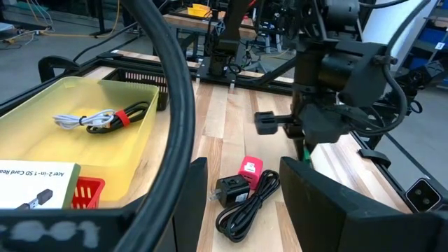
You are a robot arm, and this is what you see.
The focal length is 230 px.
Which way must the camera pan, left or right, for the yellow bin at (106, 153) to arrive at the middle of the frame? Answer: Left
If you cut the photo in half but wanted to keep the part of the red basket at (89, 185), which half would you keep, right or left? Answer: Left
